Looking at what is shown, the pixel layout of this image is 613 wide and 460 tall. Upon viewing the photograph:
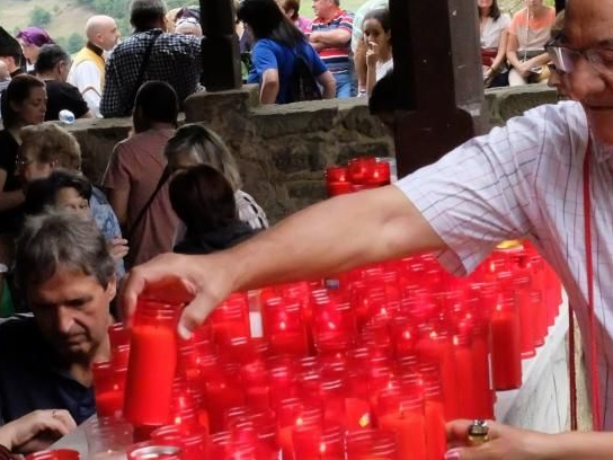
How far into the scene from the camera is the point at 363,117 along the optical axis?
30.2ft

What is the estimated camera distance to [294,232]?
108 inches

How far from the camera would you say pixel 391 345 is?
10.4 feet

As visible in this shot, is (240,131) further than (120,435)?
Yes

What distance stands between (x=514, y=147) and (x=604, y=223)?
0.25 m

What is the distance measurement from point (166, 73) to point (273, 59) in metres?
0.94

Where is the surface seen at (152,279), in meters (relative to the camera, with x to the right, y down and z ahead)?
(-0.28, 0.09, 2.51)

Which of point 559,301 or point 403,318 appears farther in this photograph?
point 559,301

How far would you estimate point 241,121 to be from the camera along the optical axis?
373 inches

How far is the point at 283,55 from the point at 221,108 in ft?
3.90

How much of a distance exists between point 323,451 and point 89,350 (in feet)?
4.51

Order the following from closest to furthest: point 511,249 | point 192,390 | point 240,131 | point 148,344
point 148,344
point 192,390
point 511,249
point 240,131

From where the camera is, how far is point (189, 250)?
5.20 metres

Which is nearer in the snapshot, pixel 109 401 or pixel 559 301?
pixel 109 401

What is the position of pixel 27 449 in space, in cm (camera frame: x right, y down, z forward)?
(-64, 50, 321)

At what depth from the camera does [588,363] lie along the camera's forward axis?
9.49 feet

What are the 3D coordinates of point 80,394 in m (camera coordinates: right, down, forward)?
(-0.61, 0.44, 3.76)

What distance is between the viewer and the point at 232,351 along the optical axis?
318cm

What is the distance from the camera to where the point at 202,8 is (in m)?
9.90

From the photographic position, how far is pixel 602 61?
255cm

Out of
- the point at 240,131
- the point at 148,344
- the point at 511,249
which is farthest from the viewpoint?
the point at 240,131

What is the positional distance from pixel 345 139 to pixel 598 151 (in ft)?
21.6

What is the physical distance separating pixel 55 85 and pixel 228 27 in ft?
5.84
